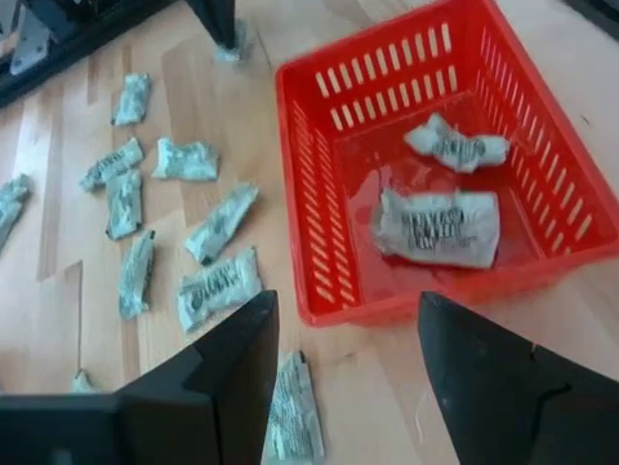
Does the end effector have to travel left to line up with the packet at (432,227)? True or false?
false
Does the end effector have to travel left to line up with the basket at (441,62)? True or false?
false
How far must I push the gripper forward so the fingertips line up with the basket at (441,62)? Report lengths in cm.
~15 centimetres
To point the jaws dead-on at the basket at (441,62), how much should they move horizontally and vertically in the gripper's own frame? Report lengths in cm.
6 centimetres right / 7 centimetres up
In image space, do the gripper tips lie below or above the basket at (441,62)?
below
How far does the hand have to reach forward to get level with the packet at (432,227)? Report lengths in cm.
~9 centimetres
